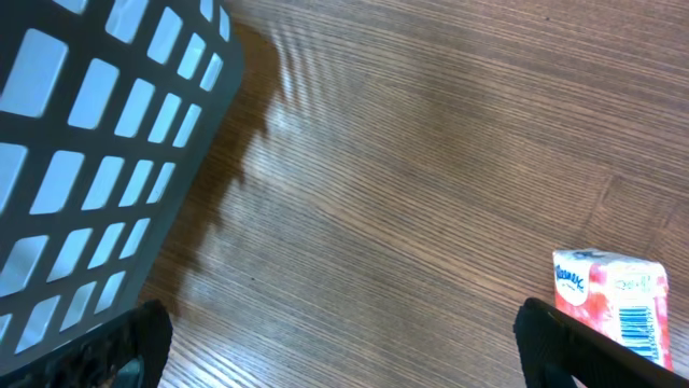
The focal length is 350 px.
what move, relative to the hand itself, reaches the barcode
Give it in m.
Right 0.135 metres, then down 0.049 metres, then forward 0.047 metres
Where's the crinkled red snack packet relative to the claw, left or right?
Right
Is the crinkled red snack packet beyond where the jaws end up after a 0.03 metres advance along their pointing direction? Reply YES or NO.
YES
